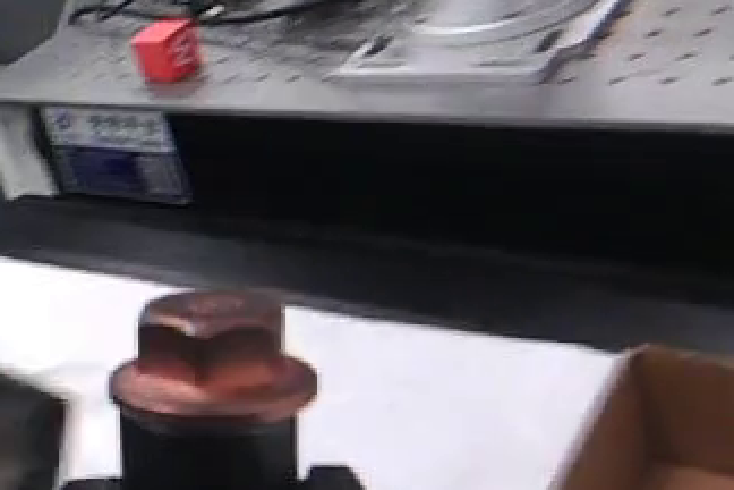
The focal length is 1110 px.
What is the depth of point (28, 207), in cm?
81.4
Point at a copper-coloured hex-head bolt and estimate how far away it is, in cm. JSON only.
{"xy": [211, 366], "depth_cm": 10.5}
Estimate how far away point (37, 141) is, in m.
0.84
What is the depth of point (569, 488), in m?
0.37
